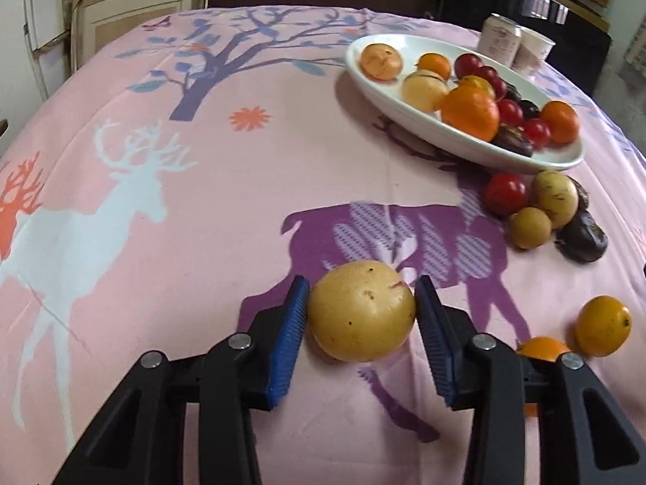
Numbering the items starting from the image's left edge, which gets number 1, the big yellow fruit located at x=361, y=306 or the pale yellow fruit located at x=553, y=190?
the big yellow fruit
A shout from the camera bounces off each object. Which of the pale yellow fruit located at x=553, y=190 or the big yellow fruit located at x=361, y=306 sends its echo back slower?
the pale yellow fruit
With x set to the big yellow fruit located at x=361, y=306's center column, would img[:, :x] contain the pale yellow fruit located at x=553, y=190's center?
no
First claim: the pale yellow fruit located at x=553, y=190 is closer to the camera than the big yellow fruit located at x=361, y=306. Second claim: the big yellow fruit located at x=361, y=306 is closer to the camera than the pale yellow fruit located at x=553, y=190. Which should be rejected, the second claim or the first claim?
the first claim
